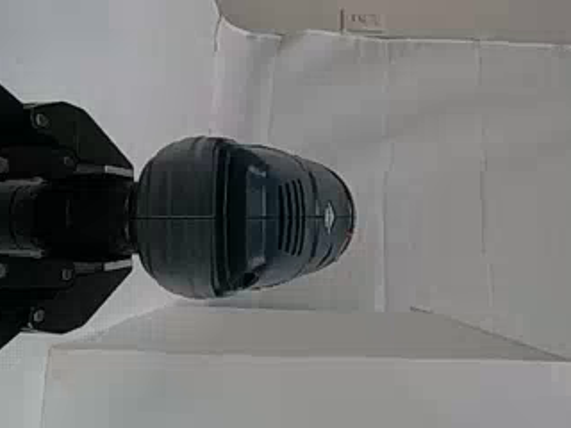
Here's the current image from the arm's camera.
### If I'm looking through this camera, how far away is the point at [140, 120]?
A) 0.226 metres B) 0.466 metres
B) 0.466 metres

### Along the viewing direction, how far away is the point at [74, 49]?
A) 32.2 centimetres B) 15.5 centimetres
A) 32.2 centimetres

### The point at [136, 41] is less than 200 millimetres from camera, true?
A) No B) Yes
A) No

